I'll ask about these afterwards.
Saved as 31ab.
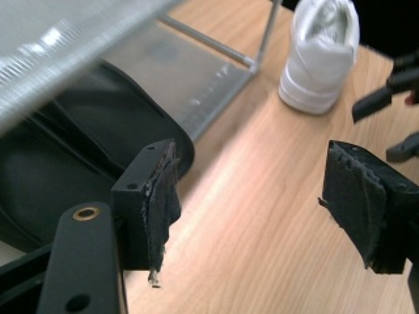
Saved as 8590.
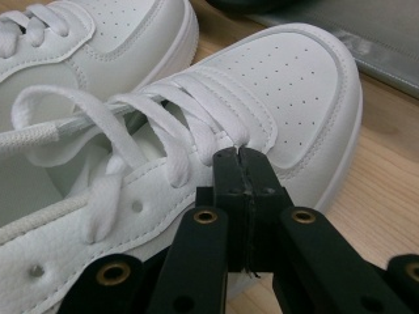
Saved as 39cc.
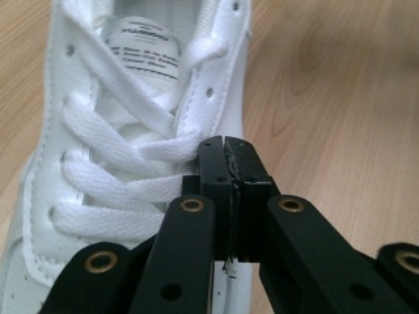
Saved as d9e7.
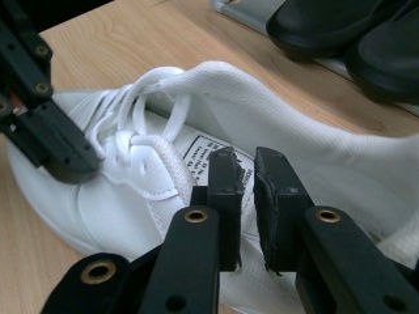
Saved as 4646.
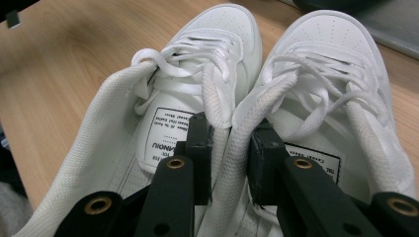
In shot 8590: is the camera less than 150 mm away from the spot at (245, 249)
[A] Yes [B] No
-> [A] Yes
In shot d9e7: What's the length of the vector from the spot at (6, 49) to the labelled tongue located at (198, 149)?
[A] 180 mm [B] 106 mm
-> [B] 106 mm
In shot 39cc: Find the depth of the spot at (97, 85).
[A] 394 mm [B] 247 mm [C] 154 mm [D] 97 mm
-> [D] 97 mm
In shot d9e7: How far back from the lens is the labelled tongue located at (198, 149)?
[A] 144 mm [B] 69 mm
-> [A] 144 mm
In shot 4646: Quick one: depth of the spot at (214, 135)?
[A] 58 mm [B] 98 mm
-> [B] 98 mm
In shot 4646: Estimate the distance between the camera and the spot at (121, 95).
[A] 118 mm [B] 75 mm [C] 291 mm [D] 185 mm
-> [A] 118 mm
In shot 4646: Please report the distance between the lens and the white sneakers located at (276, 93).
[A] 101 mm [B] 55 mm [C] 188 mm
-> [A] 101 mm
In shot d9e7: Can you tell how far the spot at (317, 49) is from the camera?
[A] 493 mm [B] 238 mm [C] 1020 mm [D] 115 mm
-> [B] 238 mm
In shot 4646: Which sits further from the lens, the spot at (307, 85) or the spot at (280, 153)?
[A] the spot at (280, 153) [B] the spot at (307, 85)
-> [B] the spot at (307, 85)
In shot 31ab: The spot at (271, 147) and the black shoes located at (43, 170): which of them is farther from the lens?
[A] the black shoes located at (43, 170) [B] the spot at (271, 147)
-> [B] the spot at (271, 147)
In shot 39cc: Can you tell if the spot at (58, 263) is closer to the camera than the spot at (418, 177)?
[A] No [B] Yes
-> [B] Yes
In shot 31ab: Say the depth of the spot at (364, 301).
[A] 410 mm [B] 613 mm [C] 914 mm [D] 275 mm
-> [D] 275 mm
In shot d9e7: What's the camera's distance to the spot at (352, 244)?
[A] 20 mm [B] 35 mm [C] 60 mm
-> [C] 60 mm
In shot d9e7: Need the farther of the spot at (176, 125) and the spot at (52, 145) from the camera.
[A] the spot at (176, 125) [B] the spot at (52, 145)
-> [A] the spot at (176, 125)
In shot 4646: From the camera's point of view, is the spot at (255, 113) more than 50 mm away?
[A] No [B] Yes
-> [B] Yes
